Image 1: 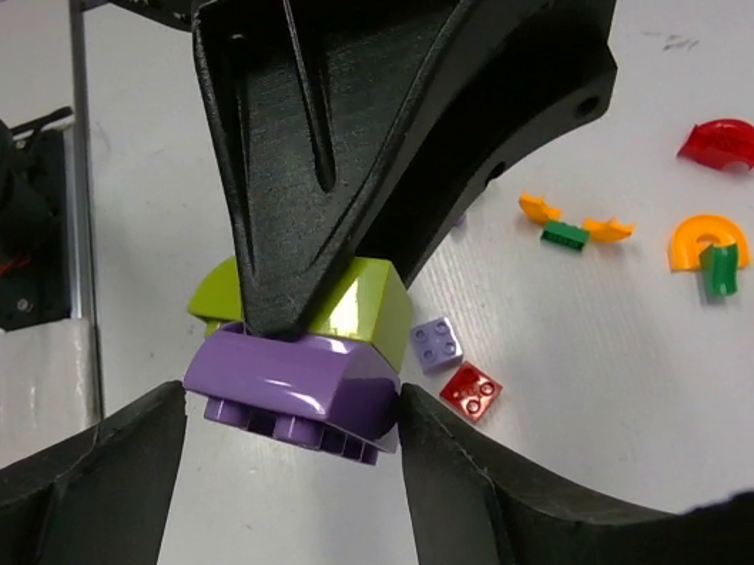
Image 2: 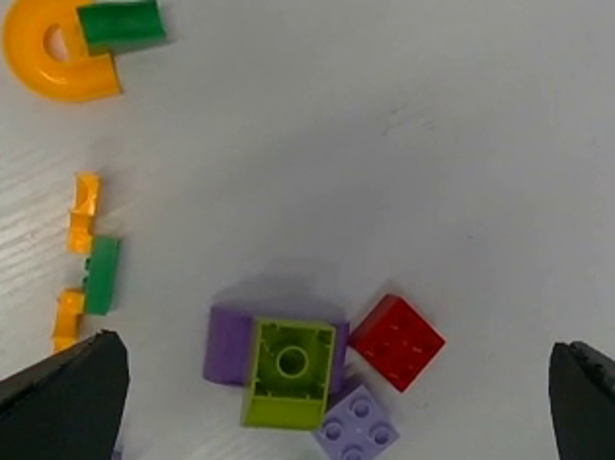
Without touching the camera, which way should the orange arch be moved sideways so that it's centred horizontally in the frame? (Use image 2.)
right

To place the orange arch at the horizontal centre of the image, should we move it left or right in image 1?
left

